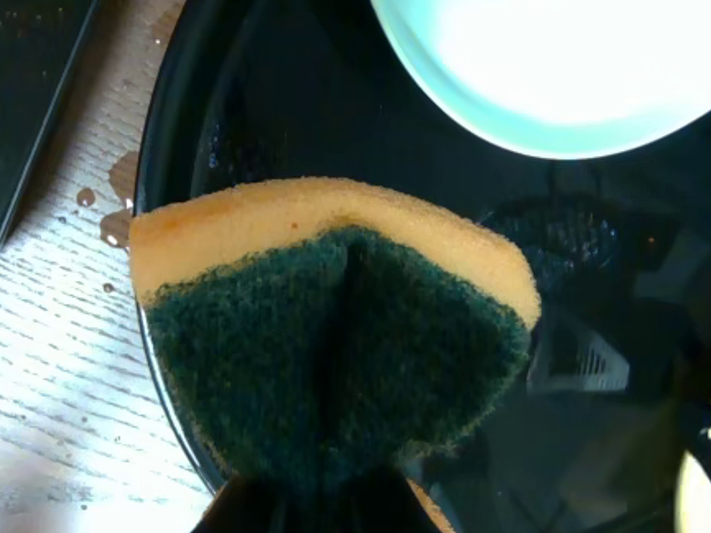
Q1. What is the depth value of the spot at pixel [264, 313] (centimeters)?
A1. 6.8 cm

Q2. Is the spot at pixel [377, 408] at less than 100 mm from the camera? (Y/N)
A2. Y

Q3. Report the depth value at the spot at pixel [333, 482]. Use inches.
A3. 2.7 in

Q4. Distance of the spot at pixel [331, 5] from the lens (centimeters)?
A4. 17.6 cm

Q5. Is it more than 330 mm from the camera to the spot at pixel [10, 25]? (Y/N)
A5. N

